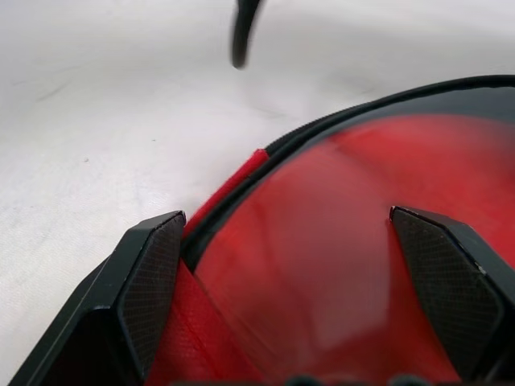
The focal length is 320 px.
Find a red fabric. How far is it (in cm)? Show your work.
Location: (260, 156)
Edges: (185, 227), (265, 151)
Apparent span = √((265 - 185)² + (227 - 151)²) = 110 px
Actual span ≈ 3.8 cm
Distance from the camera = focal length × actual span / apparent span = 320 × 3.8 / 110 = 11.1 cm
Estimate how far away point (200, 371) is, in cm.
7.6
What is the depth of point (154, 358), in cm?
7.7
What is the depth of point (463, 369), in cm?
6.9
